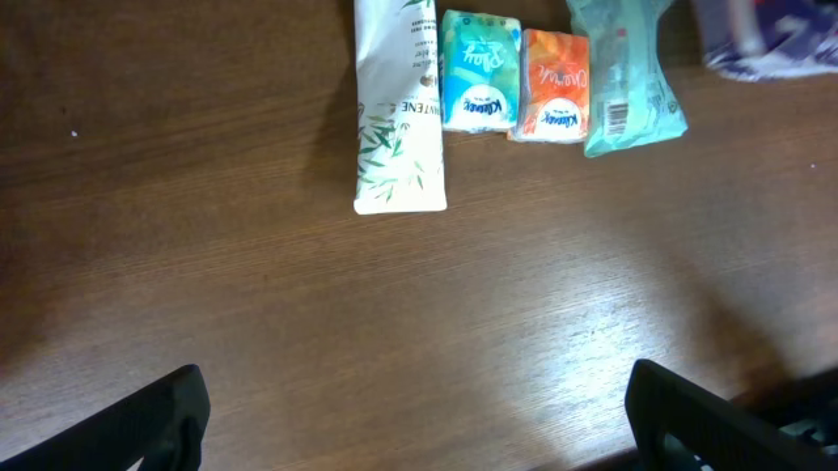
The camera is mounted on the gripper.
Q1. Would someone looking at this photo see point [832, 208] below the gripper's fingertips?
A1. No.

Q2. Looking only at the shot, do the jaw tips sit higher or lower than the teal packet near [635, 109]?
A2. The jaw tips are lower in the shot.

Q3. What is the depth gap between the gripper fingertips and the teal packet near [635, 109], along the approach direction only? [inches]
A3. I'd say 9.7 in.

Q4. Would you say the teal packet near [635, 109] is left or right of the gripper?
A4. Should be right.

